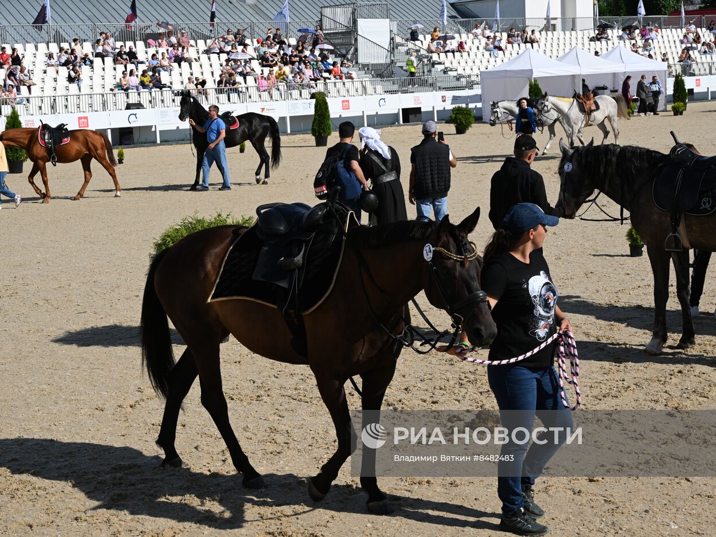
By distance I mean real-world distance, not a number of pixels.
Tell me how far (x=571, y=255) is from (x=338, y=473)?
710cm

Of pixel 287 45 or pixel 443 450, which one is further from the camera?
pixel 287 45

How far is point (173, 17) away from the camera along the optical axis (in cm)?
4249

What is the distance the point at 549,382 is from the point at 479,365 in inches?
129

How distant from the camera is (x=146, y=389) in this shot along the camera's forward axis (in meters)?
7.01

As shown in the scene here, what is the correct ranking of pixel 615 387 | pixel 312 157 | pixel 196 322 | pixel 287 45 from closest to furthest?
pixel 196 322 → pixel 615 387 → pixel 312 157 → pixel 287 45

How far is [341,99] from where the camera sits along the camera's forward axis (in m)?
31.7

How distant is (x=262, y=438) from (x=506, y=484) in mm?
2147

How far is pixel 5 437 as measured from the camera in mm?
6057

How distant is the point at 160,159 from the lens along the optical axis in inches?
968

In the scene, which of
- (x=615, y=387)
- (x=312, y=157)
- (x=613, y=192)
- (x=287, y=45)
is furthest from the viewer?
(x=287, y=45)

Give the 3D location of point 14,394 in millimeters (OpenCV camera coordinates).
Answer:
(-2836, 1037, 6988)

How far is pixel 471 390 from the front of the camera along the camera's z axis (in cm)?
668

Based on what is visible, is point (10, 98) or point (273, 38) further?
point (273, 38)

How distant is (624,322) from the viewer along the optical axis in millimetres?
8515

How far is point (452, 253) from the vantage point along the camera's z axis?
4023 millimetres

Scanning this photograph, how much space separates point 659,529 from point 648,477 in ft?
2.23

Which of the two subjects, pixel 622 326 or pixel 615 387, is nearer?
pixel 615 387

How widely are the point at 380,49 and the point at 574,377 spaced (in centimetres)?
3868

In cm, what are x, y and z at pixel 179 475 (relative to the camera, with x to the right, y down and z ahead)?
(-113, 131, 536)

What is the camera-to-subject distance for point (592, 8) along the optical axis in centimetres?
5892

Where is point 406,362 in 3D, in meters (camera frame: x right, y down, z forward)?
(0.43, 0.83, 7.55)

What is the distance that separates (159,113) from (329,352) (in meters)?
25.4
